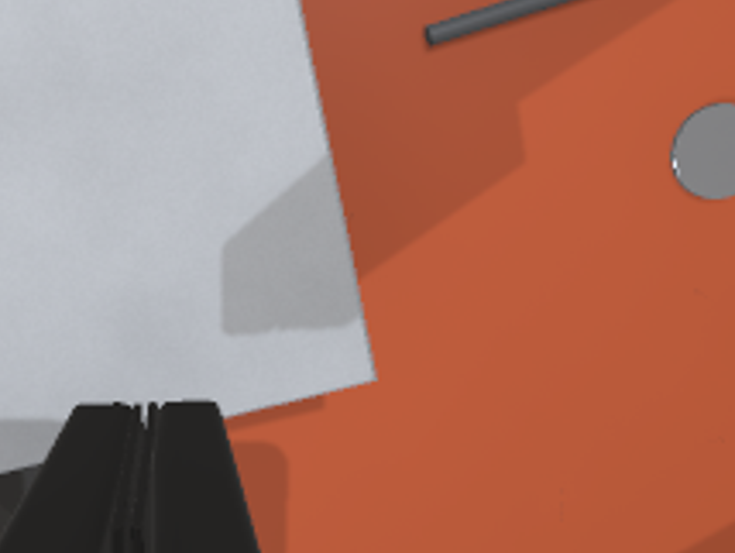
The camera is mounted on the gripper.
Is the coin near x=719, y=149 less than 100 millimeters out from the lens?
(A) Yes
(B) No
(B) No
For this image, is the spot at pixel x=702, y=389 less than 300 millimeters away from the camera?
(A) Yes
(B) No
(A) Yes
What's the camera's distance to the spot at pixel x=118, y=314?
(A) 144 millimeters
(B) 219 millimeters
(A) 144 millimeters
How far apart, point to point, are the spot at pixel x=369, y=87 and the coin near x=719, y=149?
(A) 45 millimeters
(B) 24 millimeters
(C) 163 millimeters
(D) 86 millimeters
(D) 86 millimeters
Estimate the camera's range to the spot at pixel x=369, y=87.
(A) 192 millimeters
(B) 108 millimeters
(A) 192 millimeters
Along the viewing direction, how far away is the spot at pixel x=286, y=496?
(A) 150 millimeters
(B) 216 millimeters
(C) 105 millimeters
(B) 216 millimeters
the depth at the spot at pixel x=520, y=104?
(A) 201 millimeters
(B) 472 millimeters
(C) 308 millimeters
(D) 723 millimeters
(A) 201 millimeters
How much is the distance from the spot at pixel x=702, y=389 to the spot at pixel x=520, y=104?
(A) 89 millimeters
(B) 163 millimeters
(A) 89 millimeters
